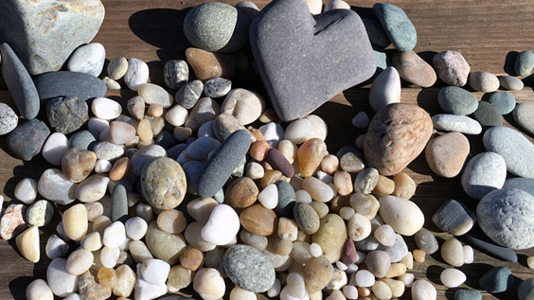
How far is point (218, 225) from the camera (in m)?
0.28
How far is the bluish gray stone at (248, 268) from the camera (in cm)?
27.3
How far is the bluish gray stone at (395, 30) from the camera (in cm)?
33.0
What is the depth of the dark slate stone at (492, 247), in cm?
29.2
